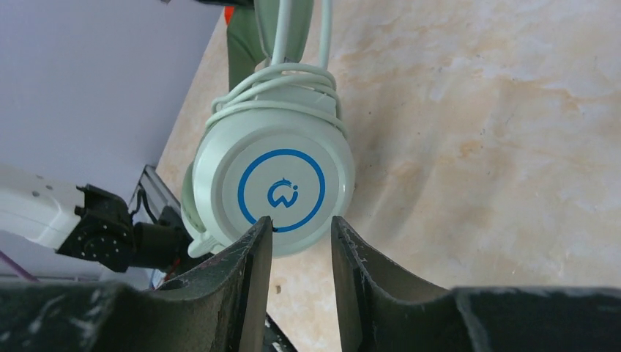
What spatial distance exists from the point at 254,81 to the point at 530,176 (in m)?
0.172

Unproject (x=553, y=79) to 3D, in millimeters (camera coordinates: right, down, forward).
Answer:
(150, -61, 193)

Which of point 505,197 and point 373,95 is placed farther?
point 373,95

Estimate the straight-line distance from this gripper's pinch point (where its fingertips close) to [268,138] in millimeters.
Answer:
51

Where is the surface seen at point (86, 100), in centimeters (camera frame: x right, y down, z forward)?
(-43.1, -15.0, 60.3)

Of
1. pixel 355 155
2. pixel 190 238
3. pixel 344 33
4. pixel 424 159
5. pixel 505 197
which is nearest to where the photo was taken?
pixel 505 197

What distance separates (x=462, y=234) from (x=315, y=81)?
136 mm

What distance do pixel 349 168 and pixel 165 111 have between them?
2.042ft

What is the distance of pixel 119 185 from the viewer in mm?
685

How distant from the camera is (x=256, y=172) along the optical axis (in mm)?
176

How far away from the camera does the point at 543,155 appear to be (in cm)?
18.7

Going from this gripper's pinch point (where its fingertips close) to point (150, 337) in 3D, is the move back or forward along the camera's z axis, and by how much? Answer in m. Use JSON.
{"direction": "back", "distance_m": 0.110}

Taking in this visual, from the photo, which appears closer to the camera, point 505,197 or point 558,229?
point 558,229

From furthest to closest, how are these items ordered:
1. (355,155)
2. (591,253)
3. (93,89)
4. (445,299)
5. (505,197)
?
(93,89), (355,155), (505,197), (591,253), (445,299)

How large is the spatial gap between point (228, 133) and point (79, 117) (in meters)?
0.602

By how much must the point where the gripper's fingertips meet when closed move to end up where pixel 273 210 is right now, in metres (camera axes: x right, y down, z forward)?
(-0.018, -0.001, 0.036)

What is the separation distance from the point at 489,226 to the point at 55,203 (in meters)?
0.418

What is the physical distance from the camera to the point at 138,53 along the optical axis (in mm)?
624

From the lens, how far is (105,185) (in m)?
0.670

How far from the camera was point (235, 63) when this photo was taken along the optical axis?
11.40 inches

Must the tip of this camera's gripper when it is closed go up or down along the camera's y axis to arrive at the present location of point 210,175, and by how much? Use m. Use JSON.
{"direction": "up", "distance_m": 0.022}

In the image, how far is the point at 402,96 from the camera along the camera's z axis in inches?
10.66

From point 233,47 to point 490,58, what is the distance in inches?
8.37

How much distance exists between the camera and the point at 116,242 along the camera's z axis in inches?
14.77

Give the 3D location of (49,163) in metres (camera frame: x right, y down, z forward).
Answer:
(-0.503, -0.029, 0.602)

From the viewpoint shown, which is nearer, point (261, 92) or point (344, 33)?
point (261, 92)

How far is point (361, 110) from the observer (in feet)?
0.982
